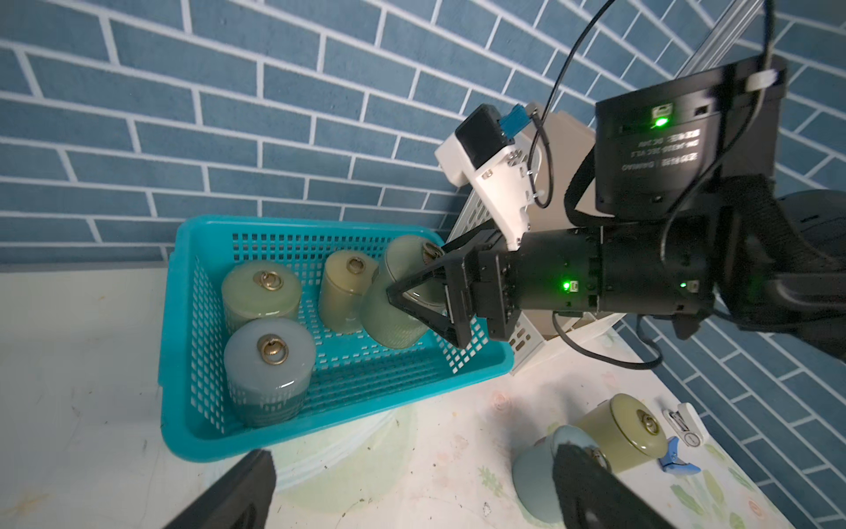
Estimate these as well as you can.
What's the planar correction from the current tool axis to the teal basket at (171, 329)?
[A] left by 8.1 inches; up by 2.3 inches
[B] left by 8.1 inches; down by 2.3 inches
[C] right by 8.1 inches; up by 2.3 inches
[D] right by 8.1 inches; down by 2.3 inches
[B] left by 8.1 inches; down by 2.3 inches
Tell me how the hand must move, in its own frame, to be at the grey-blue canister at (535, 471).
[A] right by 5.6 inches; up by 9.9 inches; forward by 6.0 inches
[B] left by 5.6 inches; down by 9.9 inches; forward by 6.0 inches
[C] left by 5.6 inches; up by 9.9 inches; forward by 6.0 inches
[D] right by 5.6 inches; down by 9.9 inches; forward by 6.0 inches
[D] right by 5.6 inches; down by 9.9 inches; forward by 6.0 inches
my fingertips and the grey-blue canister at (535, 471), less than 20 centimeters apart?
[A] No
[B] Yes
[A] No
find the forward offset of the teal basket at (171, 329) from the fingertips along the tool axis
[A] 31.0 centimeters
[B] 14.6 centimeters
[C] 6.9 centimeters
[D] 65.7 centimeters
[B] 14.6 centimeters
